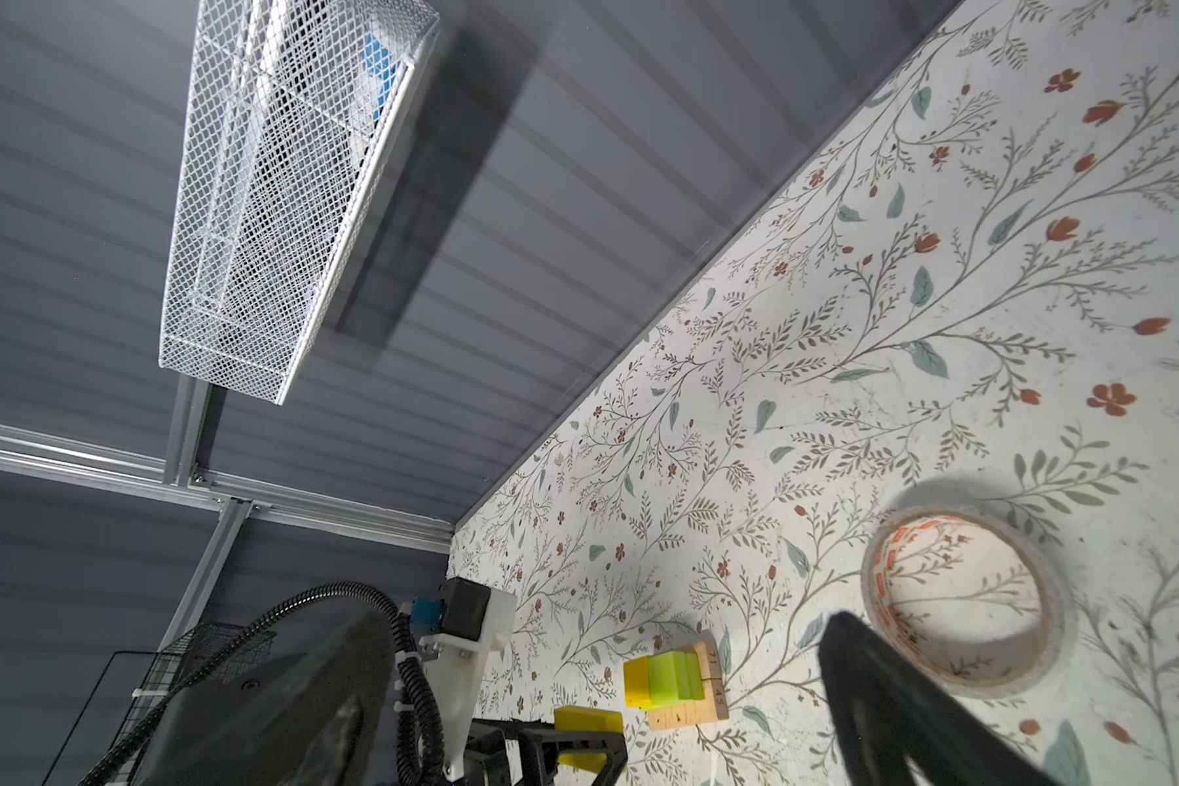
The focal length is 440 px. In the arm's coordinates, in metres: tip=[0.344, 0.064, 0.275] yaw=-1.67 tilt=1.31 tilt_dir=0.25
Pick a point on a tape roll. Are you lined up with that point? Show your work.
Tape roll: pixel (967, 598)
Going straight down, the gripper lands at: (989, 698)
Offset right in the picture: about 0.004 m
Offset up in the picture: about 0.046 m
Picture right, in the arm's axes = (cos(yaw), sin(yaw)) = (cos(-1.67), sin(-1.67)) = (-0.099, -0.995)
Picture up, in the arm's axes = (-sin(yaw), cos(yaw)) = (0.995, -0.099)
Move = offset right * picture right + offset up * picture up = 0.004 * (-0.099, -0.995) + 0.046 * (0.995, -0.099) = (0.045, -0.009) m
New position = tip + move = (0.344, 0.064) + (0.045, -0.009) = (0.389, 0.055) m
Distance to move = sqrt(0.045^2 + (-0.009)^2) = 0.046 m
Lined up (within 0.02 m)? 0.046 >= 0.02, so no
